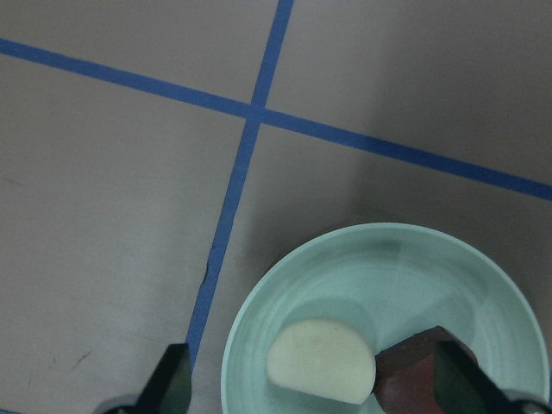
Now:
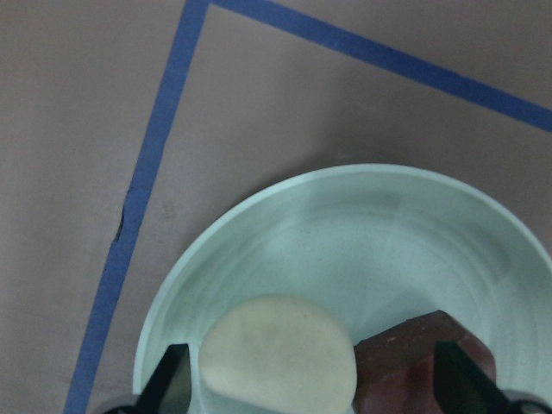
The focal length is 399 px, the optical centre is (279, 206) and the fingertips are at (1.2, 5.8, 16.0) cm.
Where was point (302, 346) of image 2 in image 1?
[335, 350]
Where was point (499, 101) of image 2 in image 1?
[482, 174]
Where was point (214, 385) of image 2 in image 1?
[277, 380]
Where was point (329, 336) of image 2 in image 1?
[353, 342]
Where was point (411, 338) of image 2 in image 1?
[416, 346]
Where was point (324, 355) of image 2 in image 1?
[351, 355]
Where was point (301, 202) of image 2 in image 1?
[329, 251]
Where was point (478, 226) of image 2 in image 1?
[459, 262]
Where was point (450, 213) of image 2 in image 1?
[437, 253]
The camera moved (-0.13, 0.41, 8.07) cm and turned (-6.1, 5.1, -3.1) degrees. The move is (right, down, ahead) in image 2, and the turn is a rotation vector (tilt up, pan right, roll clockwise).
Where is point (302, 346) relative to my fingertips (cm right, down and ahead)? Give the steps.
In image 1: (335, 350)
Lens distortion: small
With the camera's turn undone = (335, 350) rotated by (6.1, -5.1, 3.1) degrees = (292, 304)
Parallax in y = 304 - 346 = -42 px
Pixels from centre = 304 - 206 = 98 px
Depth = (focal length × move down - pixels from centre × move ahead) / parallax = (399 × 0.41 - 98 × 8.07) / (-42) = (163.59 - 790.86) / (-42) = -627.27 / (-42) = 14.9 cm
Right of the camera = (x - centre x) × depth / focal length = (302 - 279) × 14.9 / 399 = 0.9 cm
Down from the camera = (y - centre y) × depth / focal length = (346 - 206) × 14.9 / 399 = 5.2 cm
Offset = (right, down, depth) - fingertips = (0.9, 5.2, 14.9) - (1.2, 5.8, 16.0) = (-0.3, -0.6, -1.1) cm
If I closed now, would that point be between the fingertips? yes
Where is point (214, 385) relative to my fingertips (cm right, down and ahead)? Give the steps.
In image 1: (277, 380)
Lens distortion: small
With the camera's turn undone = (277, 380) rotated by (6.1, -5.1, 3.1) degrees = (234, 331)
Parallax in y = 331 - 385 = -54 px
Pixels from centre = 331 - 206 = 125 px
Depth = (focal length × move down - pixels from centre × move ahead) / parallax = (399 × 0.41 - 125 × 8.07) / (-54) = (163.59 - 1008.75) / (-54) = -845.16 / (-54) = 15.7 cm
Right of the camera = (x - centre x) × depth / focal length = (214 - 279) × 15.7 / 399 = -2.6 cm
Down from the camera = (y - centre y) × depth / focal length = (385 - 206) × 15.7 / 399 = 7.0 cm
Offset = (right, down, depth) - fingertips = (-2.6, 7.0, 15.7) - (1.2, 5.8, 16.0) = (-3.8, 1.2, -0.3) cm
If I closed now, would that point be between the fingertips? maybe
